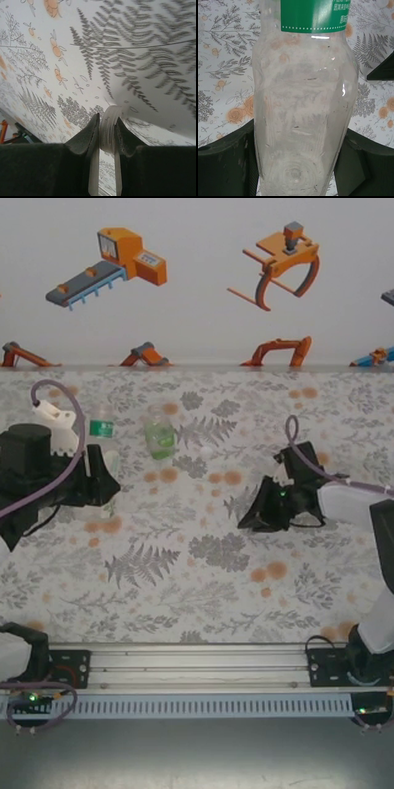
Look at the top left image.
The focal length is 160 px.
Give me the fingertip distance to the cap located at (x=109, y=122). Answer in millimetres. around 21 millimetres
